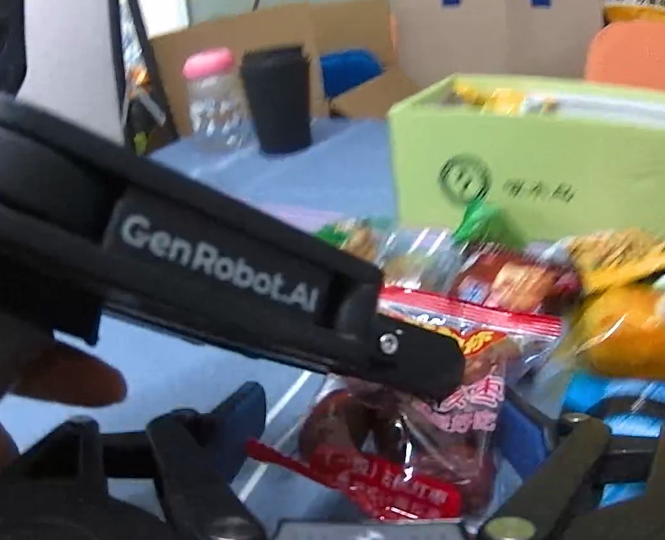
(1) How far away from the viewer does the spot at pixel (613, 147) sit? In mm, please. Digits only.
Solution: 246
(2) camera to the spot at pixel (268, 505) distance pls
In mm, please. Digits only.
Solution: 166
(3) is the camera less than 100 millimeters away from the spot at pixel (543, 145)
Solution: No
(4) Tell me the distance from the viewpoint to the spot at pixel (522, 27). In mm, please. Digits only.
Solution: 775
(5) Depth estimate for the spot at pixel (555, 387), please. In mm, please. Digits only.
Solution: 191
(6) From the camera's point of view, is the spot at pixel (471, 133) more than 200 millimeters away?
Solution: Yes
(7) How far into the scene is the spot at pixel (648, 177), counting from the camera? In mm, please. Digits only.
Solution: 243
